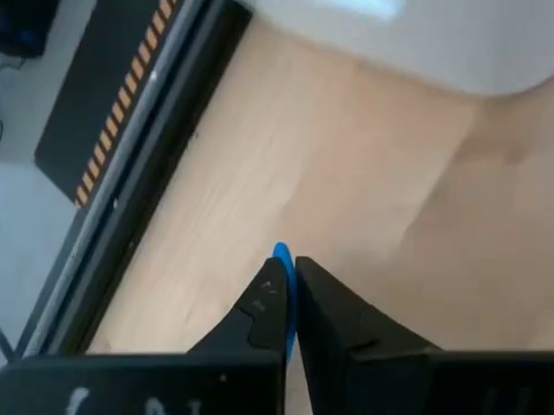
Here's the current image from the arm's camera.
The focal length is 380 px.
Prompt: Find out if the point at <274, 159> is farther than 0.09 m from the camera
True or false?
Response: True.

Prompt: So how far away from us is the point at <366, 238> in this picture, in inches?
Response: 5.5 in.

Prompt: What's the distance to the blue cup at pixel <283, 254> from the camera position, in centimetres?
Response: 10.7 cm.

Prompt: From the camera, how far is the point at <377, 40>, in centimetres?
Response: 14.2 cm.

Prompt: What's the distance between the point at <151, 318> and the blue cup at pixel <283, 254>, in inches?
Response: 4.4 in.

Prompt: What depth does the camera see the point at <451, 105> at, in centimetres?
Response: 13.0 cm.

